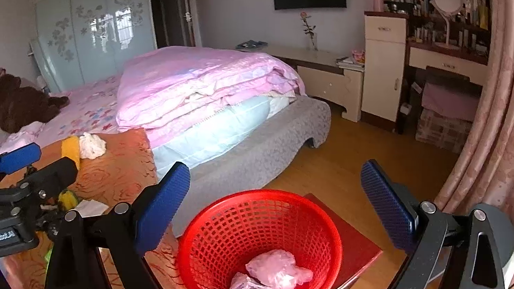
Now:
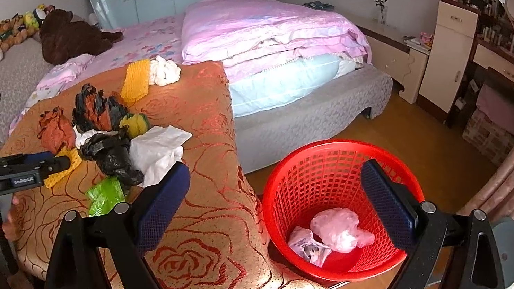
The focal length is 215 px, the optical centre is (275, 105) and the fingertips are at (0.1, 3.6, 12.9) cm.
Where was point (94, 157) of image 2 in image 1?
[42, 228]
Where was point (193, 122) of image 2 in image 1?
[114, 193]
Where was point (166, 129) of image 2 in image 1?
[89, 202]
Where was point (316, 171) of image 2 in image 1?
[234, 223]
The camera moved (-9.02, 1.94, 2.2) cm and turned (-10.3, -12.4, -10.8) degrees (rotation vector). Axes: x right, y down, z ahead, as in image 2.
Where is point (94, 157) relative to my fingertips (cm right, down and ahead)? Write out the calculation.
Match in image 1: (42, 228)
Lens distortion: too large to triangulate
Estimated depth ≈ 15.2 cm
Right of the camera ≈ -18.1 cm
Down from the camera ≈ 5.2 cm
From the fingertips = (right, down, depth) - fingertips = (-18.1, 5.2, 15.2) - (0.1, 3.6, 12.9) = (-18.2, 1.6, 2.3) cm
If I closed now, would that point be between the fingertips? no
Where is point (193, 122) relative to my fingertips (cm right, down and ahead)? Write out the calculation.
Match in image 1: (114, 193)
Lens distortion: too large to triangulate
Estimated depth ≈ 27.5 cm
Right of the camera ≈ -11.0 cm
Down from the camera ≈ 2.4 cm
From the fingertips = (right, down, depth) - fingertips = (-11.0, 2.4, 27.5) - (0.1, 3.6, 12.9) = (-11.1, -1.2, 14.6) cm
If I closed now, would that point be between the fingertips? no
